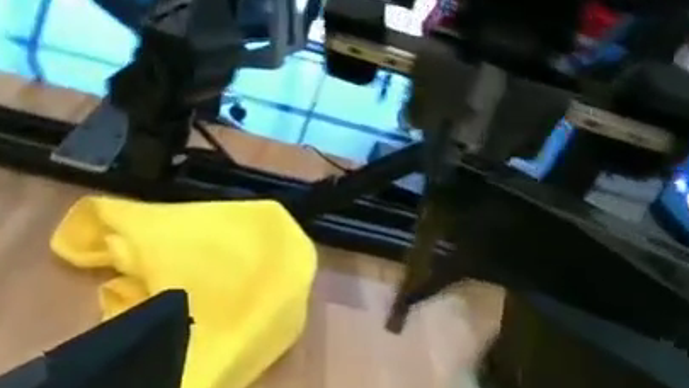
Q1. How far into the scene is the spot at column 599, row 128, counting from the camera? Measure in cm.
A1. 26.6 cm or so.

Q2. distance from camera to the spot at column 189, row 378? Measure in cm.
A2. Its depth is about 31.8 cm.

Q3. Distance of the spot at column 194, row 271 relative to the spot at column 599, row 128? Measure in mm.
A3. Around 259 mm.

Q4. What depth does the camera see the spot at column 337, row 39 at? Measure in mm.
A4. Depth: 283 mm.

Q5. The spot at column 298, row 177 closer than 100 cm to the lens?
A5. yes

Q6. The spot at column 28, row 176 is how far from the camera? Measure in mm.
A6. Somewhere near 501 mm.

